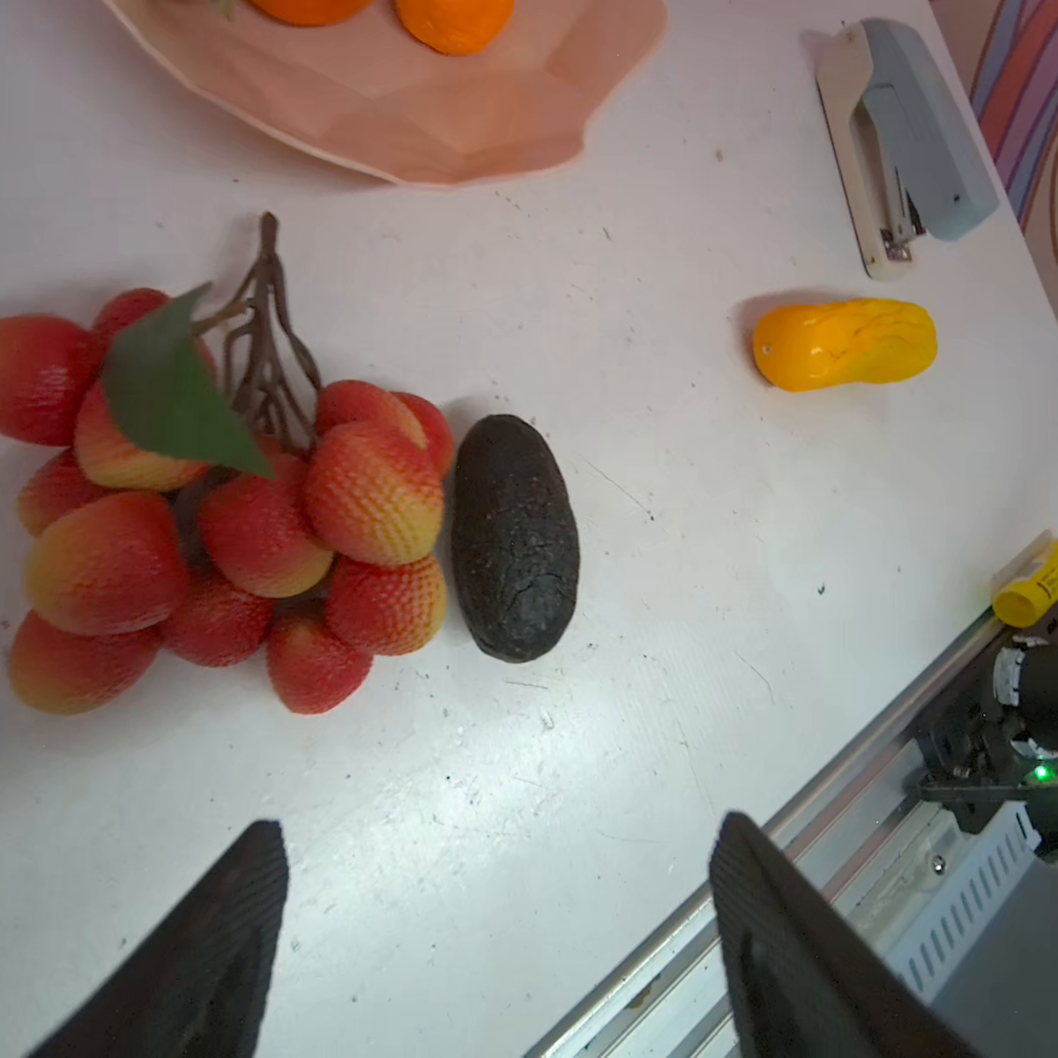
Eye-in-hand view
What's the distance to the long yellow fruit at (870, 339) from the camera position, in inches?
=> Roughly 12.9 inches
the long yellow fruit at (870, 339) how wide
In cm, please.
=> Roughly 4.2 centimetres
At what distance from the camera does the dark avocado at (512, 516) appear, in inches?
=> Roughly 8.7 inches
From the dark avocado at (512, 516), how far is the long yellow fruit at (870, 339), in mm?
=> Roughly 246 millimetres
